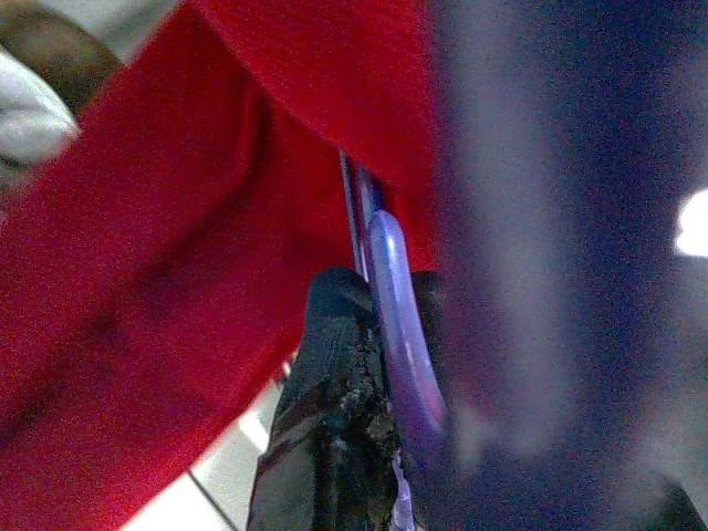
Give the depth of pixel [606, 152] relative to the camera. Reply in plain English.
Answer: Its depth is about 6 cm.
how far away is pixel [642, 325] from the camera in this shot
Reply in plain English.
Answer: That's 7 cm.
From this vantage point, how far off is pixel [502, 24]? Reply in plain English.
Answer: Roughly 6 cm from the viewpoint.
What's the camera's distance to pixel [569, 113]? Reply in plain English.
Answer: The camera is 6 cm from pixel [569, 113].
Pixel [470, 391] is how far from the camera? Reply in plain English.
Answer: I'd say 8 cm.
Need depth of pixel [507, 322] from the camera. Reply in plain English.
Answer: 8 cm from the camera.
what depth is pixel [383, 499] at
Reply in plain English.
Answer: 7 cm.
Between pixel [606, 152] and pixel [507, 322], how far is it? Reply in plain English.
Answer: The distance is about 3 cm.
